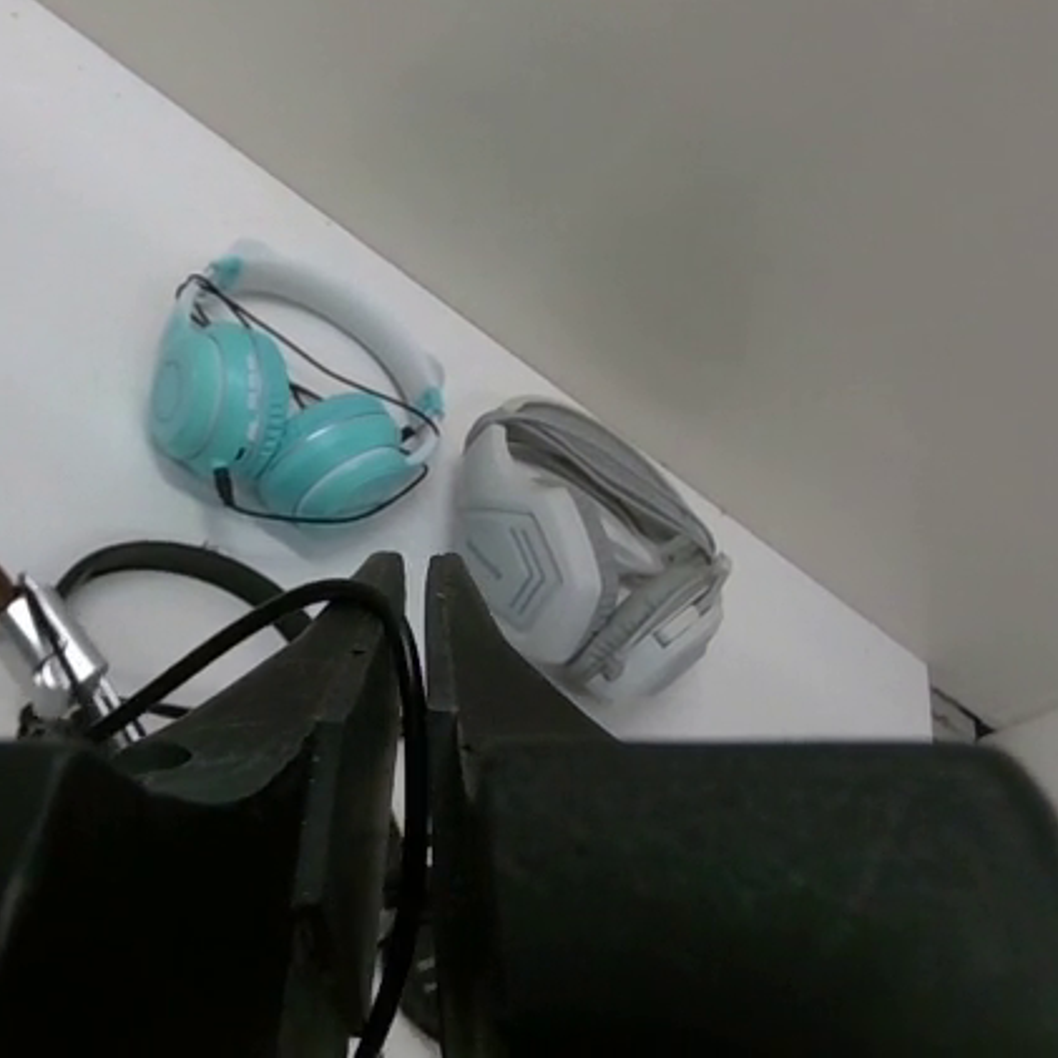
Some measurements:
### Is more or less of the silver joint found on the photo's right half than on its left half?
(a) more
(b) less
(b)

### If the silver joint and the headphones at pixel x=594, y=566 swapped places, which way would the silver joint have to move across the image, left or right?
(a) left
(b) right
(b)

